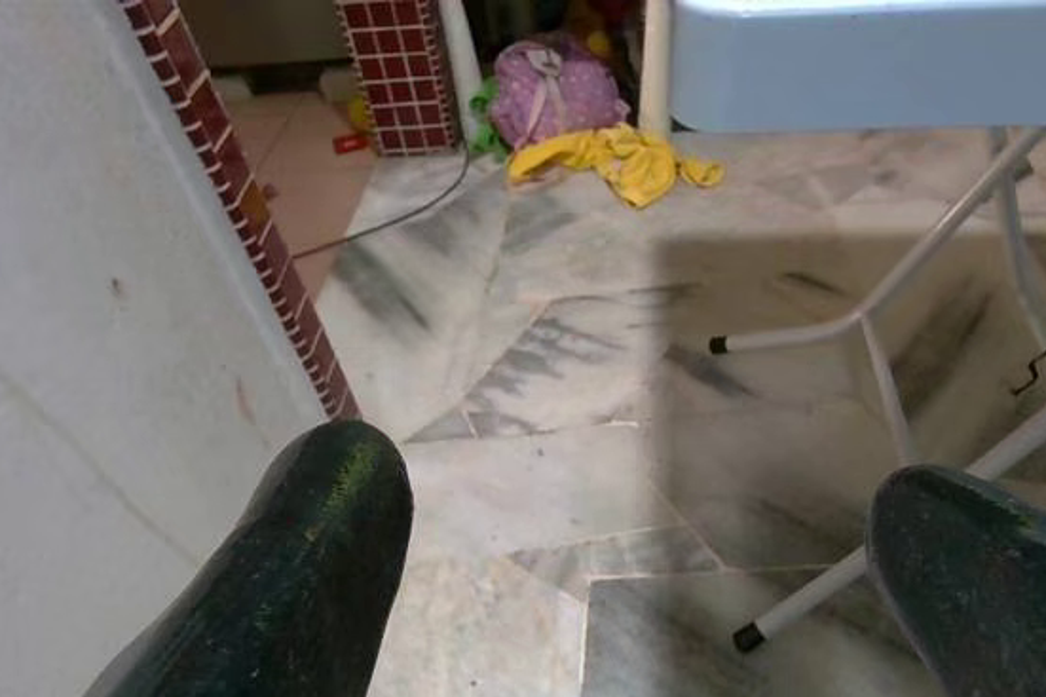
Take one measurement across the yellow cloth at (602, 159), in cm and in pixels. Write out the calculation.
Real size ≈ 36.4 cm
Edges: (532, 145), (714, 183)
Size in the image = sqrt((714 - 532)^2 + (183 - 145)^2) = 186 px
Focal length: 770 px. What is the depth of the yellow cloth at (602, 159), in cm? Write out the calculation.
Depth = focal length * real size / size in the image = 770 * 36.4 / 186 = 150.7 cm
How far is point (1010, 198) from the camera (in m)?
0.903
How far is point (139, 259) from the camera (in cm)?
63.2
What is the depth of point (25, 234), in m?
0.520
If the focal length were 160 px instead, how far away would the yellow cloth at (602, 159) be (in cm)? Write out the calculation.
Depth = focal length * real size / size in the image = 160 * 36.4 / 186 = 31.3 cm
